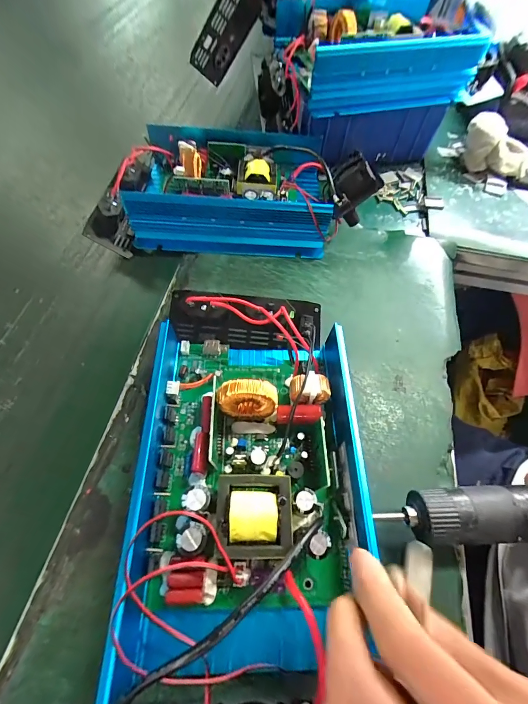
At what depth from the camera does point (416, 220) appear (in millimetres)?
408

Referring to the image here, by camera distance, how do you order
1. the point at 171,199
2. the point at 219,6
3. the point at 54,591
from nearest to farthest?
the point at 54,591 < the point at 171,199 < the point at 219,6

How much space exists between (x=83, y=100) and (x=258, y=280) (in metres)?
1.376

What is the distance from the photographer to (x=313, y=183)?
421 mm

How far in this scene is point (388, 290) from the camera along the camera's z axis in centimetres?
35.3

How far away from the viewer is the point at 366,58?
34.1cm

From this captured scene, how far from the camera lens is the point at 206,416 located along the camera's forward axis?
238 mm

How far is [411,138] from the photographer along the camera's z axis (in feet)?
1.524

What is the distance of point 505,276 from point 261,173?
1.081 feet

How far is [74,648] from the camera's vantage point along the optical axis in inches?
7.66

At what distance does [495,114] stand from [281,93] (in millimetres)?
292

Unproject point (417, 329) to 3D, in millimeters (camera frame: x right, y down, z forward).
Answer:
(157, -23, 333)

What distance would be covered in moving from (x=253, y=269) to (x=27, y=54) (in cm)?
133.4

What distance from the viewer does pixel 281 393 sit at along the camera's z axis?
27.0 centimetres

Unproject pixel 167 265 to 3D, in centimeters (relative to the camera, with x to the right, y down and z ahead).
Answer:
(-11.0, -9.9, 37.2)

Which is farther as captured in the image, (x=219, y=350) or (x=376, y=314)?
(x=376, y=314)

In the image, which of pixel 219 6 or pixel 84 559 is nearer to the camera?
pixel 84 559

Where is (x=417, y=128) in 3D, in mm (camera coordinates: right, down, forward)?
(210, -306, 446)

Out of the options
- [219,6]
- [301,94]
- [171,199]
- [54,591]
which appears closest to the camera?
[54,591]

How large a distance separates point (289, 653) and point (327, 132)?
48.6 cm

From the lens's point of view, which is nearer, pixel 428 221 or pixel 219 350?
pixel 219 350

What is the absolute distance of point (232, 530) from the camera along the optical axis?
0.190 meters

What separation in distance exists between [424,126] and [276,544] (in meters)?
0.533
